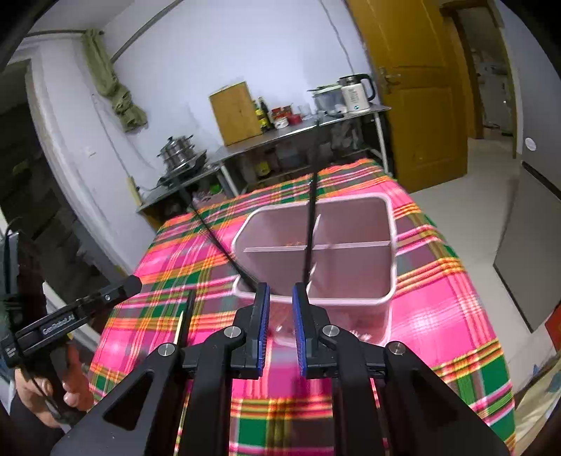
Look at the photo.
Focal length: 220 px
Q1. distance camera the surface at (218, 169)
Reply in plain English.
A1. Estimated at 1.23 metres.

Q2. Does the gap between the lens and the surface at (197, 137) exceed 0.9 metres? Write 1 for yes and 0 for no.
A2. 1

Q3. closer to camera: the surface at (428, 139) or the surface at (183, 118)? Reply in plain English.
A3. The closer one is the surface at (428, 139).

Q4. Guess how far the surface at (113, 320) is from the lens. Reply in plain English.
A4. 0.40 metres or so.

Q5. The surface at (213, 187) — depth? Reply in plain English.
A5. 1.34 metres, roughly.

